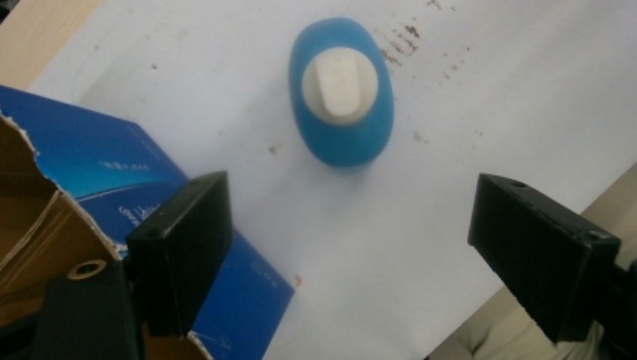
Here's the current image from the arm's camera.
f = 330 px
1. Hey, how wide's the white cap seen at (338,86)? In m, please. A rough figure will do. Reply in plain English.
For the white cap seen at (338,86), the width is 0.03 m.
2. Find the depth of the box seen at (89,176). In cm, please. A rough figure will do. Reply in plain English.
Seen from the camera, the box seen at (89,176) lies at a depth of 21 cm.
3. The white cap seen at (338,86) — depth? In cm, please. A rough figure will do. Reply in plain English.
The white cap seen at (338,86) has a depth from the camera of 13 cm.
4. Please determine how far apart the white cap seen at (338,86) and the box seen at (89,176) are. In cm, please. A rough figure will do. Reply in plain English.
The straight-line distance between the white cap seen at (338,86) and the box seen at (89,176) is 18 cm.
